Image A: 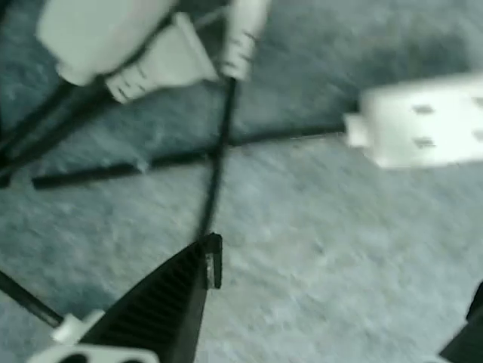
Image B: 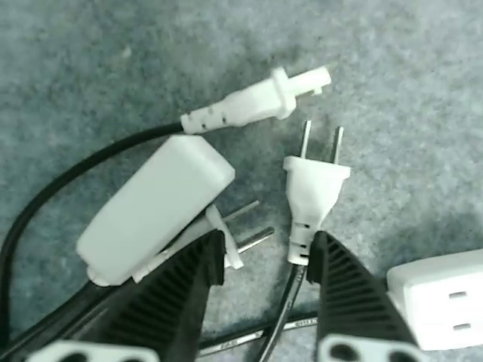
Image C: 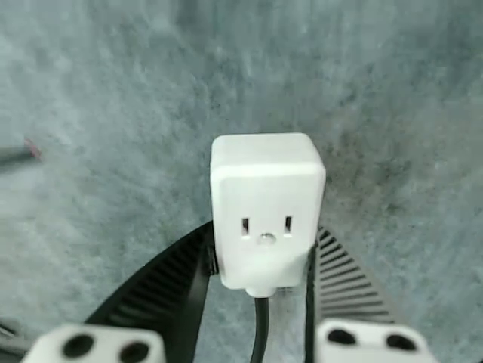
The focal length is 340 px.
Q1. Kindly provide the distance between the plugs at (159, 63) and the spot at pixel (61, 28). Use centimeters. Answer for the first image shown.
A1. Roughly 3.3cm.

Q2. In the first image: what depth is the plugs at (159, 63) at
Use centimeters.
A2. Roughly 12.8cm.

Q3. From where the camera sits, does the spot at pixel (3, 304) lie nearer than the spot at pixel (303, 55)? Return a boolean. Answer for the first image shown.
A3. False

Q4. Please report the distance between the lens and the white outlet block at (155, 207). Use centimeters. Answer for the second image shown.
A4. Roughly 11.6cm.

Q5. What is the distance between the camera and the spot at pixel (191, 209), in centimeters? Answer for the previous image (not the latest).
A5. Roughly 11.7cm.

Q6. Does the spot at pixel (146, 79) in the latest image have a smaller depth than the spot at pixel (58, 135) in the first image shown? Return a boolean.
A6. True

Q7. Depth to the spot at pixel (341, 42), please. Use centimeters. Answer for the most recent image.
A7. Roughly 10.0cm.

